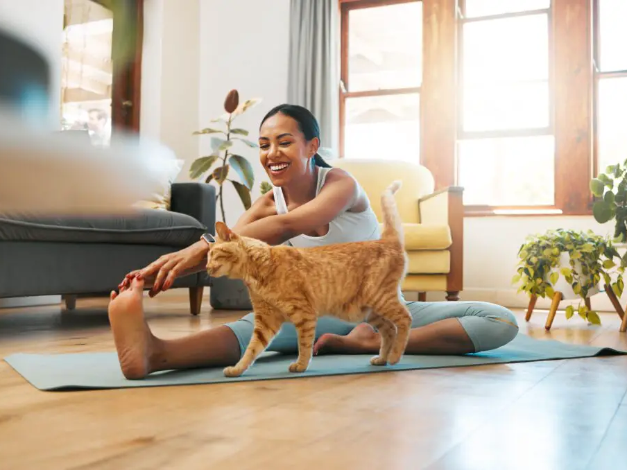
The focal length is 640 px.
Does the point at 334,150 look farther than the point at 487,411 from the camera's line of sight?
Yes

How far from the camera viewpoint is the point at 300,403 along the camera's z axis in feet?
3.96

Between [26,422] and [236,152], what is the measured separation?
428 centimetres

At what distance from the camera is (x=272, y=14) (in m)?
5.24

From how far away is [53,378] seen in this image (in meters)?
1.44

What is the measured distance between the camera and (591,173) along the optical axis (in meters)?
4.30

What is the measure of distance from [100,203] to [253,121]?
5100 millimetres

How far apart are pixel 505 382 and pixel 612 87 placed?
3.58m

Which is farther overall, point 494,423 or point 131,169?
point 494,423

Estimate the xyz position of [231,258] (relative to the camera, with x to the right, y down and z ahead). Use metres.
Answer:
(-0.18, 0.05, 1.43)

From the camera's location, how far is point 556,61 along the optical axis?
4.41 meters

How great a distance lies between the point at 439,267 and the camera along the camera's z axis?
3619mm

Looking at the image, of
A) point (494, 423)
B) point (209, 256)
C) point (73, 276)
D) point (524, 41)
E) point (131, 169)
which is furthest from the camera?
point (524, 41)

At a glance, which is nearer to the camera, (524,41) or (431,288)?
(431,288)

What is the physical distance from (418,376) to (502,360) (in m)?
0.37

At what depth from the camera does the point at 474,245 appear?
178 inches

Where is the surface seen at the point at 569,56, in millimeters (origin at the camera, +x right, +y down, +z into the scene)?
(1740, -1216, 4375)

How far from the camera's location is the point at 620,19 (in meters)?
4.40

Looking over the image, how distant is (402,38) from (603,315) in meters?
2.51

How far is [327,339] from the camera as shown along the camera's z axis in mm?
1815

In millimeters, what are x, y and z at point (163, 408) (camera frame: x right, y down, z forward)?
(-272, 315, 1155)

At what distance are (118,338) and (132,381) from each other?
0.11 m

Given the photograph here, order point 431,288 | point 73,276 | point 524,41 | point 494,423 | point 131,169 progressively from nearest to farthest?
point 131,169 < point 494,423 < point 73,276 < point 431,288 < point 524,41
